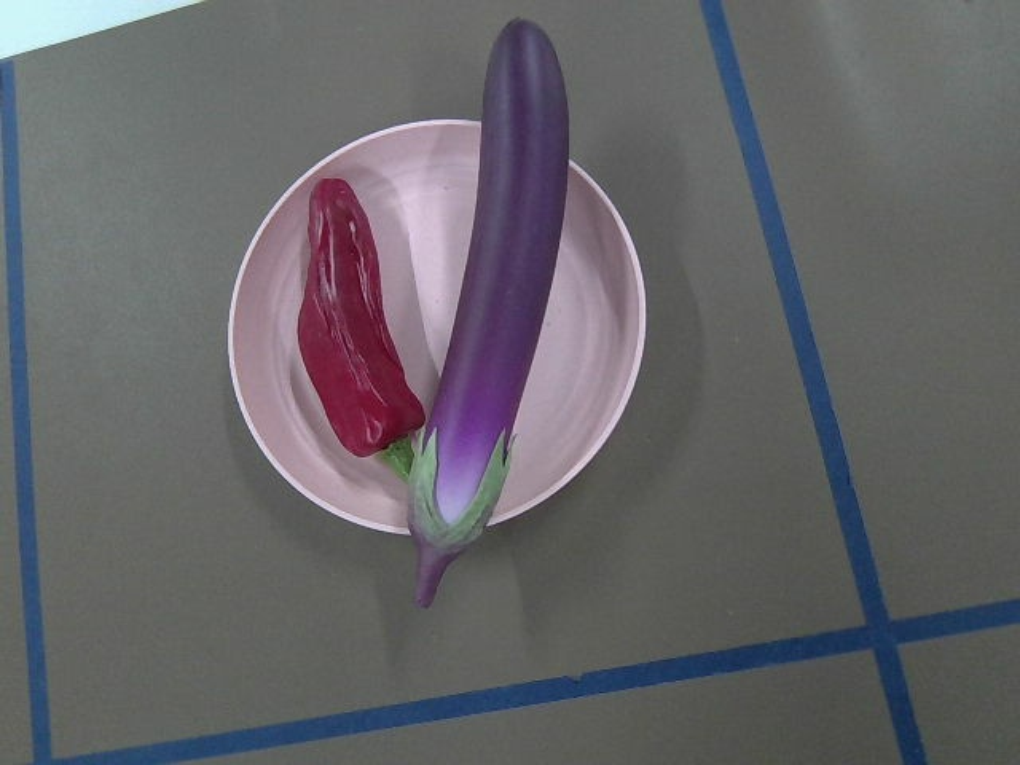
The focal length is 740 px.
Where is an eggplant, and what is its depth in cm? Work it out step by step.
Pixel: (501, 273)
Endpoints: (457, 309), (542, 325)
Apparent span = √((542 − 457)² + (325 − 309)²) = 86 px
Actual span ≈ 3.7 cm
Depth = focal length × actual span / apparent span = 740 × 3.7 / 86 = 31.8 cm
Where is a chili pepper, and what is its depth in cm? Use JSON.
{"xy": [349, 343], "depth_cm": 33.5}
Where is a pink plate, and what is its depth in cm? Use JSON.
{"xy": [598, 343], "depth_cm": 35.4}
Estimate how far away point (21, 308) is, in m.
0.413
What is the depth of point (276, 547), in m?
0.367
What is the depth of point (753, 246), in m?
0.360
